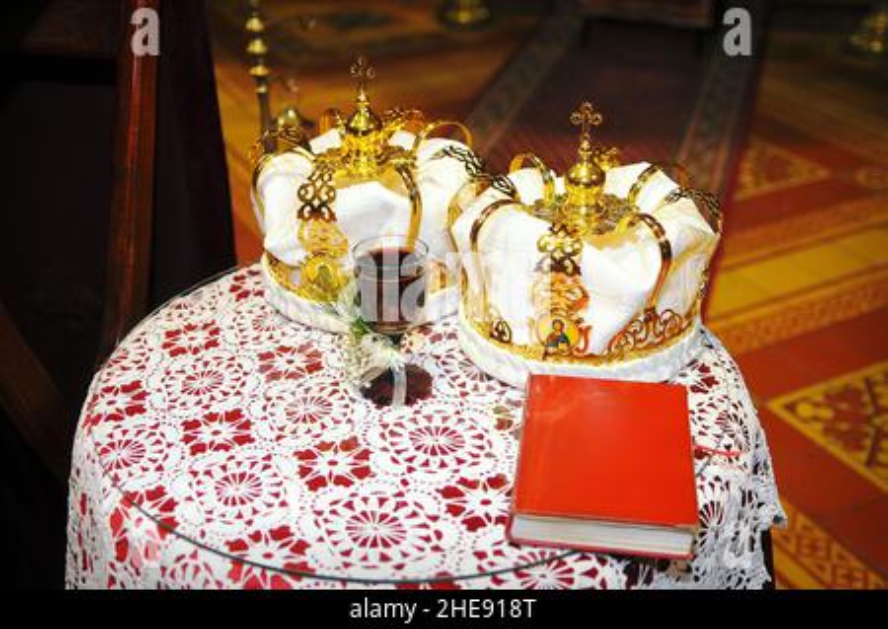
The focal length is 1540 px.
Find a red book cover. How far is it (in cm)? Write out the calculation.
Position in the image: (606, 458)
Edge pixels: (523, 428), (695, 488)
Size in the image = √((695 − 523)² + (488 − 428)²) = 182 px
Physical size ≈ 14.1 cm
Depth = focal length × physical size ÷ size in the image = 1540 × 14.1 ÷ 182 = 119.3 cm
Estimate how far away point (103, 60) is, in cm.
167.6
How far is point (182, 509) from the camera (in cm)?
118.2
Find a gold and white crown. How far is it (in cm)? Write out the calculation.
Position in the image: (585, 267)
Edge pixels: (462, 294), (719, 235)
Size in the image = √((719 − 462)² + (294 − 235)²) = 264 px
Physical size ≈ 21.9 cm
Depth = focal length × physical size ÷ size in the image = 1540 × 21.9 ÷ 264 = 127.8 cm
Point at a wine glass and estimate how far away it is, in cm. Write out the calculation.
Position in the image: (393, 308)
Edge pixels: (387, 237), (399, 405)
Size in the image = √((399 − 387)² + (405 − 237)²) = 168 px
Physical size ≈ 13.7 cm
Depth = focal length × physical size ÷ size in the image = 1540 × 13.7 ÷ 168 = 125.6 cm
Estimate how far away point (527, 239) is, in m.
1.260
